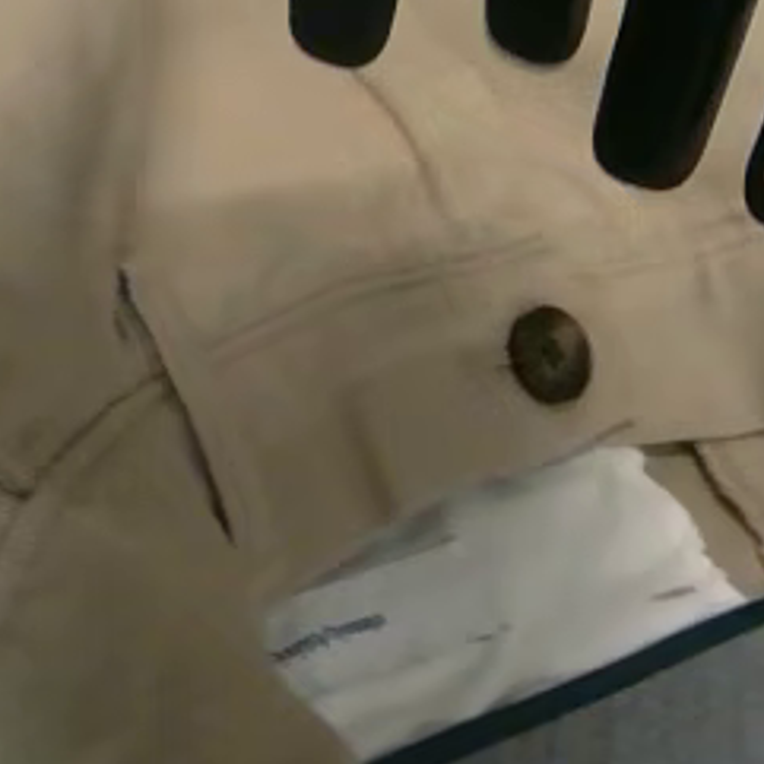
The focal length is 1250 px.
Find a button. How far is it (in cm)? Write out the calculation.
Pixel: (553, 356)
Endpoints: (508, 356), (591, 356)
Span in pixels = 591 - 508 = 83 px
Physical span ≈ 1.7 cm
Distance from the camera = focal length × physical span / span in pixels = 1250 × 1.7 / 83 = 25.6 cm
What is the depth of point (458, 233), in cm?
25.4
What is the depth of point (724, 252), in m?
0.27
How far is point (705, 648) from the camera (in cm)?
21.9
